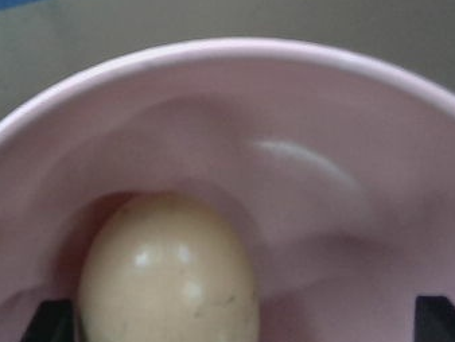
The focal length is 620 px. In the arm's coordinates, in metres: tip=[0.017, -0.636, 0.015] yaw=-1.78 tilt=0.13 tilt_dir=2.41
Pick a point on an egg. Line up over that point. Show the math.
Egg: at (168, 311)
Where the gripper would land: (240, 318)
Offset right in the image ~ -0.015 m
Offset up in the image ~ 0.015 m
Image right, in the arm's axes = (cos(yaw), sin(yaw)) = (cos(-1.78), sin(-1.78)) = (-0.208, -0.978)
Image up, in the arm's axes = (-sin(yaw), cos(yaw)) = (0.978, -0.208)
Move = offset right * image right + offset up * image up = -0.015 * (-0.208, -0.978) + 0.015 * (0.978, -0.208) = (0.018, 0.012) m
New position = tip + move = (0.017, -0.636) + (0.018, 0.012) = (0.035, -0.624) m
Length of the move = sqrt(0.018**2 + 0.012**2) = 0.022 m
Lined up before moving (within 0.02 m)? 0.022 >= 0.02, so no
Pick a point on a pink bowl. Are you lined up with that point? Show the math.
Pink bowl: at (372, 193)
Where the gripper would land: (240, 318)
Offset right in the image ~ 0.031 m
Offset up in the image ~ 0.036 m
Image right, in the arm's axes = (cos(yaw), sin(yaw)) = (cos(-1.78), sin(-1.78)) = (-0.208, -0.978)
Image up, in the arm's axes = (-sin(yaw), cos(yaw)) = (0.978, -0.208)
Move = offset right * image right + offset up * image up = 0.031 * (-0.208, -0.978) + 0.036 * (0.978, -0.208) = (0.029, -0.038) m
New position = tip + move = (0.017, -0.636) + (0.029, -0.038) = (0.046, -0.674) m
Length of the move = sqrt(0.029**2 + (-0.038)**2) = 0.048 m
Lined up (within 0.02 m)? 0.048 >= 0.02, so no
